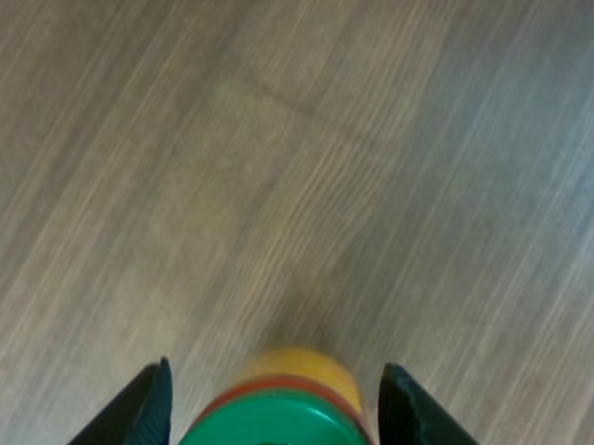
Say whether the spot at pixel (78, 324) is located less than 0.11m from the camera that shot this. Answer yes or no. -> No.
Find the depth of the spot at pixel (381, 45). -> 0.255m.
